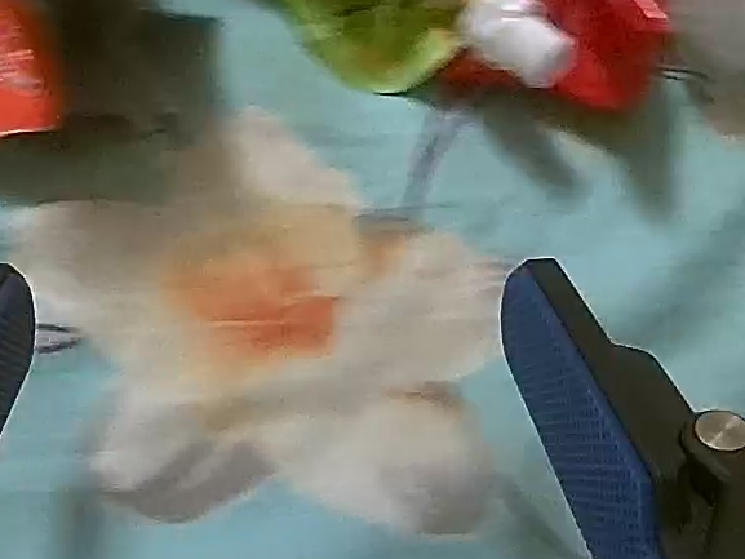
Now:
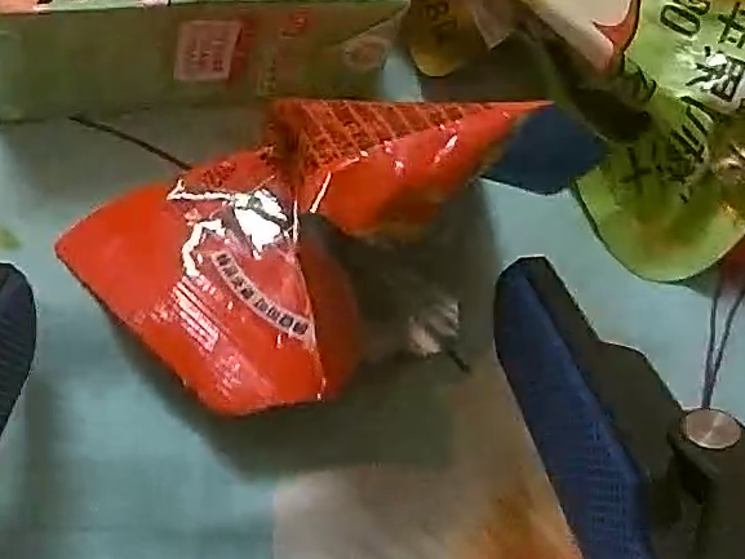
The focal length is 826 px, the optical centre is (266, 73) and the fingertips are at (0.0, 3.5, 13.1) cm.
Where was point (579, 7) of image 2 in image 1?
out of view
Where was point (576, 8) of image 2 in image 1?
out of view
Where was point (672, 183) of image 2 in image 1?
[377, 10]
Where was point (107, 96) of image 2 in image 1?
out of view
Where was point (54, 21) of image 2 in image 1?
out of view
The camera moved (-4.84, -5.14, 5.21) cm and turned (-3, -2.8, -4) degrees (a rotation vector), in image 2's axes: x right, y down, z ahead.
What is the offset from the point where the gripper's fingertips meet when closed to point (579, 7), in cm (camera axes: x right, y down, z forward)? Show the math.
Match in image 1: out of view, so can't triangulate
Estimated depth: about 16.9 cm
Right of the camera: about 6.7 cm
Down from the camera: about -1.4 cm
From the fingertips = (right, down, depth) - fingertips = (6.7, -1.4, 16.9) - (0.0, 3.5, 13.1) = (6.7, -4.9, 3.8) cm
Between the fingers? no
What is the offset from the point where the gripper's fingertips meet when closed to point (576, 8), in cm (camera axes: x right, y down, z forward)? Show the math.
Match in image 1: out of view, so can't triangulate
Estimated depth: about 16.9 cm
Right of the camera: about 6.7 cm
Down from the camera: about -1.4 cm
From the fingertips = (right, down, depth) - fingertips = (6.7, -1.4, 16.9) - (0.0, 3.5, 13.1) = (6.7, -4.9, 3.8) cm
Between the fingers? no
